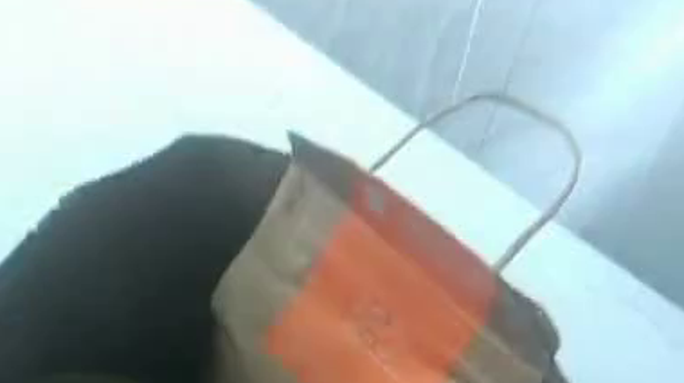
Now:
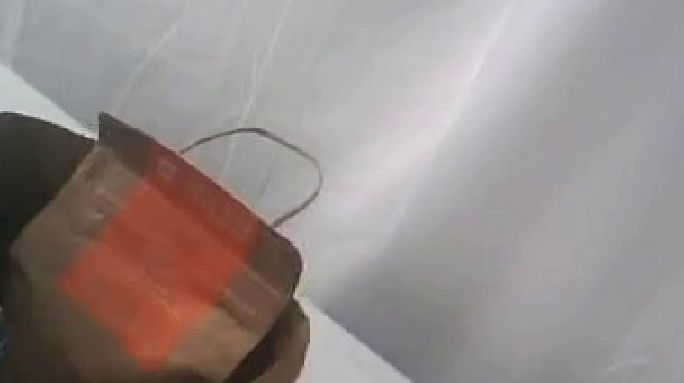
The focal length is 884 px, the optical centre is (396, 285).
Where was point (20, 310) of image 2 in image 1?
[230, 372]
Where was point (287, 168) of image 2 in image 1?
[529, 67]
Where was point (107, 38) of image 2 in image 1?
out of view
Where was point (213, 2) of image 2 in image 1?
out of view
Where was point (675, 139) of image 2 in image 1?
out of view
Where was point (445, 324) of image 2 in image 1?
out of view
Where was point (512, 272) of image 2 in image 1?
out of view
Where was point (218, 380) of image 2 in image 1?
out of view
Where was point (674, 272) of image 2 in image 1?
out of view
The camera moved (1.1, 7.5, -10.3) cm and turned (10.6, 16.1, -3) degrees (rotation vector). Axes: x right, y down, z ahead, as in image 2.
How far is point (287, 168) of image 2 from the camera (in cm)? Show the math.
In image 1: (529, 67)
Lens distortion: small
With the camera's turn undone = (529, 67) rotated by (-10.6, -16.1, 3) degrees = (285, 237)
Shift in y = 237 − 168 = 69 px
Pixels from centre = 237 − 285 = -48 px
Depth = (focal length × move down − pixels from centre × move ahead) ÷ shift = (884 × 7.5 − (-48) × (-10.3)) ÷ 69 = (6630 − 494.4) ÷ 69 = 6135.6 ÷ 69 = 88.9 cm
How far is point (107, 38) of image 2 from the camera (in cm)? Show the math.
In image 1: out of view, so can't triangulate
Depth by eye ≈ 92.4 cm
